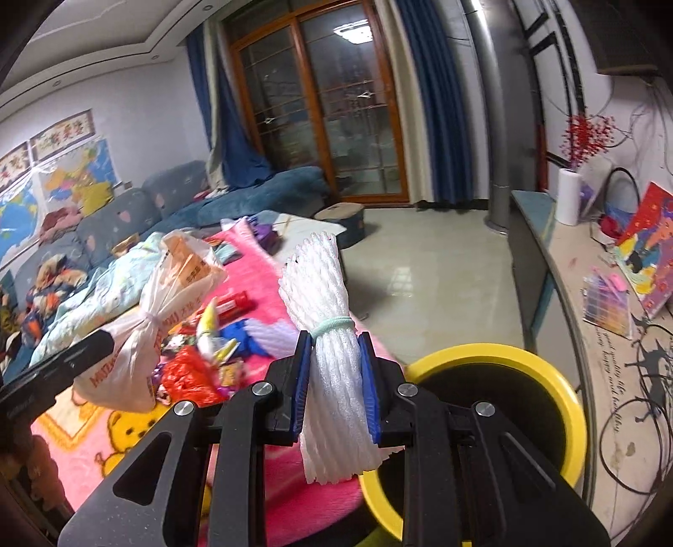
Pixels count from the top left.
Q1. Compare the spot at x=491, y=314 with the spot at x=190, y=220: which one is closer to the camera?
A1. spot at x=491, y=314

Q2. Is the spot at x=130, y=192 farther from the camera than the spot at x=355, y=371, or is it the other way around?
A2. spot at x=130, y=192

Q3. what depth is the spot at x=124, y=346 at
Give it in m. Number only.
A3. 0.13

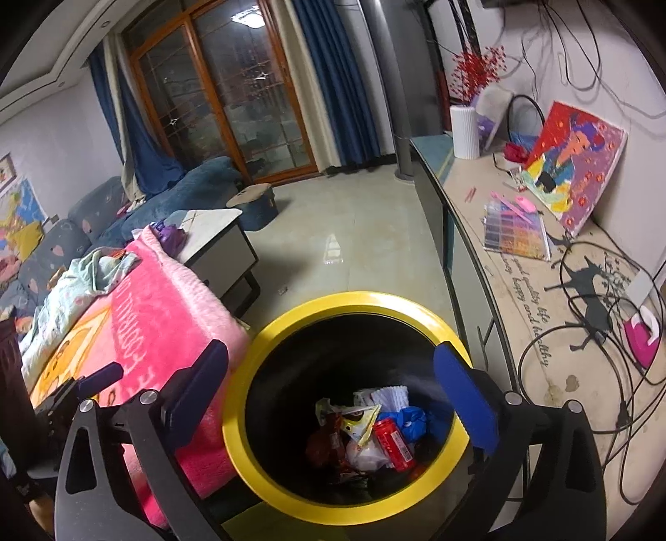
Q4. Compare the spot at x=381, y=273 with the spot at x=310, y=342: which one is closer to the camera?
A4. spot at x=310, y=342

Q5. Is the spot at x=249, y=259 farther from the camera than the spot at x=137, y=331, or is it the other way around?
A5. spot at x=249, y=259

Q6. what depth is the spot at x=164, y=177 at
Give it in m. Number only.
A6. 2.07

